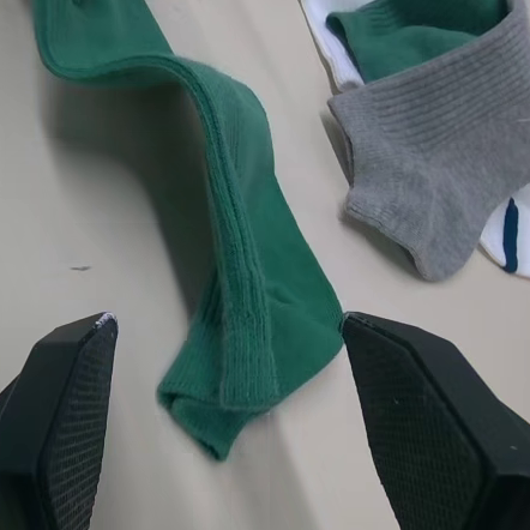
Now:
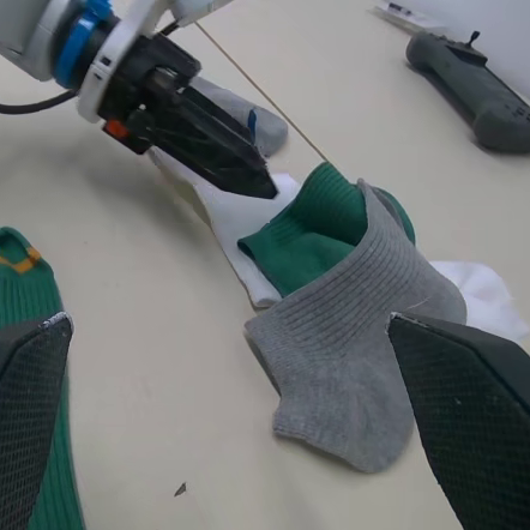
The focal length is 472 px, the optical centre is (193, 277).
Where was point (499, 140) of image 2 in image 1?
out of view
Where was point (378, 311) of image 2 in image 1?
[482, 117]
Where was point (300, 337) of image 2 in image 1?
[388, 127]
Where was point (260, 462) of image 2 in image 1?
[326, 238]
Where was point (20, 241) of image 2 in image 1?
out of view
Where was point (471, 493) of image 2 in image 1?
on the gripper
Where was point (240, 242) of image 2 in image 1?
[331, 17]
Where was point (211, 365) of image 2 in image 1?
[285, 130]
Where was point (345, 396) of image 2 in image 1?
[424, 198]
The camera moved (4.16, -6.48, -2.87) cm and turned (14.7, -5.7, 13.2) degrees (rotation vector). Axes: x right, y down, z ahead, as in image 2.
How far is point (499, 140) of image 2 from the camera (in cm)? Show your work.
Match in image 1: out of view, so can't triangulate
Estimated depth ≈ 45.5 cm
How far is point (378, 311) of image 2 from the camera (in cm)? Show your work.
Match in image 1: (482, 117)
Lens distortion: small
Without the rotation = (482, 117) rotated by (-14.7, 5.7, -13.2) degrees = (496, 172)
Shift in y = 172 - 311 = -139 px
Pixels from centre = 172 - 277 = -105 px
Depth = (focal length · move down - pixels from centre · move ahead) / shift = (472 · (-6.48) - (-105) · (-2.87)) / (-139) = (-3058.56 - 301.35) / (-139) = -3359.91 / (-139) = 24.2 cm
